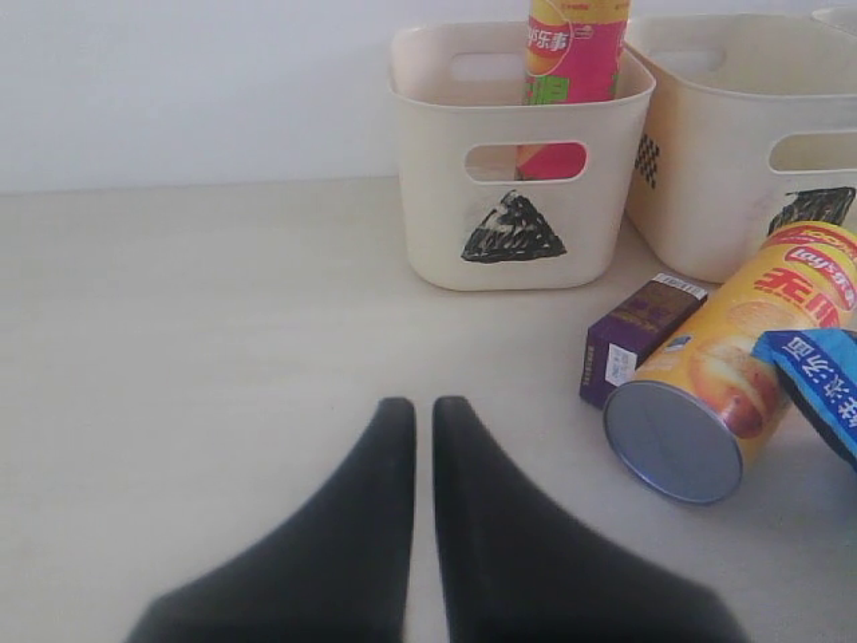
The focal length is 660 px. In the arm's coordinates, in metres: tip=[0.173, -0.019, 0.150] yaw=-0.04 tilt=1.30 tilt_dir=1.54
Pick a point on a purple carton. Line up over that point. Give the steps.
Purple carton: at (635, 335)
Spot straight below the gripper: below the picture
Offset right in the picture ≈ 0.112 m
Offset up in the picture ≈ 0.201 m
Picture right, in the arm's axes = (cos(yaw), sin(yaw)) = (cos(-0.04), sin(-0.04)) = (0.999, -0.040)
Picture up, in the arm's axes = (-sin(yaw), cos(yaw)) = (0.040, 0.999)
Move = offset right × picture right + offset up × picture up = 0.112 × (0.999, -0.040) + 0.201 × (0.040, 0.999) = (0.120, 0.196) m
Target = tip + move = (0.173, -0.019) + (0.120, 0.196) = (0.293, 0.177) m
Length of the move = √(0.120² + 0.196²) = 0.230 m
Already lined up (within 0.02 m)? 0.230 ≥ 0.02, so no
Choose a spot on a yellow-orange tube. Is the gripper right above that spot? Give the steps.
Yellow-orange tube: at (730, 375)
Spot straight below the gripper: below the picture
Offset right in the picture ≈ 0.142 m
Offset up in the picture ≈ 0.154 m
Picture right, in the arm's axes = (cos(yaw), sin(yaw)) = (cos(-0.04), sin(-0.04)) = (0.999, -0.040)
Picture up, in the arm's axes = (-sin(yaw), cos(yaw)) = (0.040, 0.999)
Move = offset right × picture right + offset up × picture up = 0.142 × (0.999, -0.040) + 0.154 × (0.040, 0.999) = (0.148, 0.148) m
Target = tip + move = (0.173, -0.019) + (0.148, 0.148) = (0.321, 0.129) m
Length of the move = √(0.148² + 0.148²) = 0.209 m
Lined up (within 0.02 m)? 0.209 ≥ 0.02, so no
